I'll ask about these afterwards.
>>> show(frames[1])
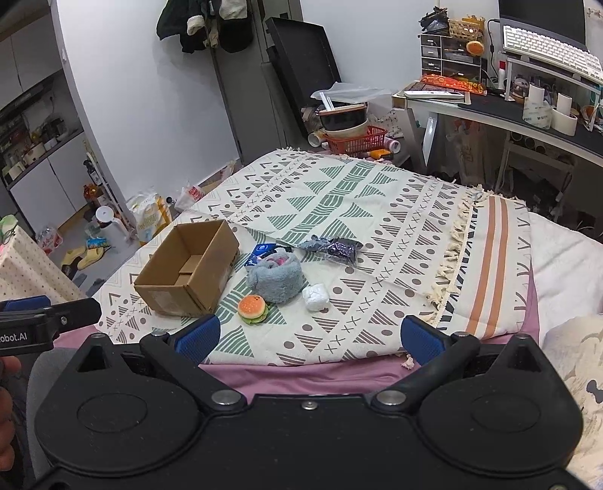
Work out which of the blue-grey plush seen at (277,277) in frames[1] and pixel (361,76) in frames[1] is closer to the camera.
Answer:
the blue-grey plush seen at (277,277) in frames[1]
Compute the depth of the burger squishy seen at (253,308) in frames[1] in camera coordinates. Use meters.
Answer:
approximately 0.472 m
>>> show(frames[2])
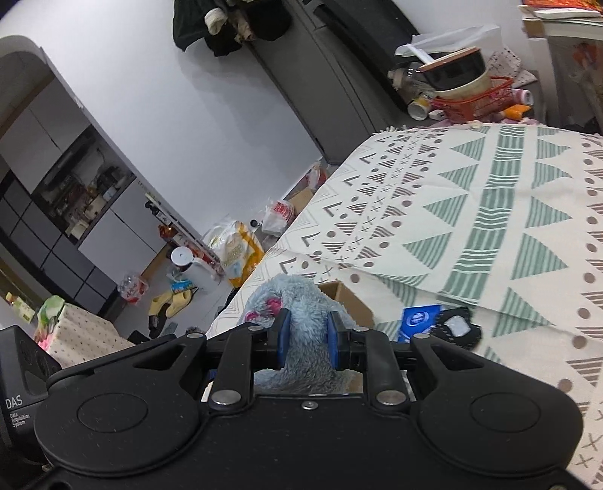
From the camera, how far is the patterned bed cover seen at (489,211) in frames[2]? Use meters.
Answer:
approximately 0.354 m
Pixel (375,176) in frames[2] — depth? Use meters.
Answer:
approximately 0.577 m
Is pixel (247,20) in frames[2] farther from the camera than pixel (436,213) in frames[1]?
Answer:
yes
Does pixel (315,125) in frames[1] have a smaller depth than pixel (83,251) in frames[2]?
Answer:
yes
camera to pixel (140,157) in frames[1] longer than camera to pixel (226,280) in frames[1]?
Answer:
yes
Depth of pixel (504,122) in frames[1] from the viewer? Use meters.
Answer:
approximately 0.512 m
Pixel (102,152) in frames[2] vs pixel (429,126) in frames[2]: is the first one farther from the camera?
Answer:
yes
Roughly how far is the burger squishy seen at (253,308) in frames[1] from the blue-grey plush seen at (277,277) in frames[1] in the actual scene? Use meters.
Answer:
approximately 0.068 m
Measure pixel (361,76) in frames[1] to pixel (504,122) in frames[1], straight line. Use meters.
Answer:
approximately 0.791 m
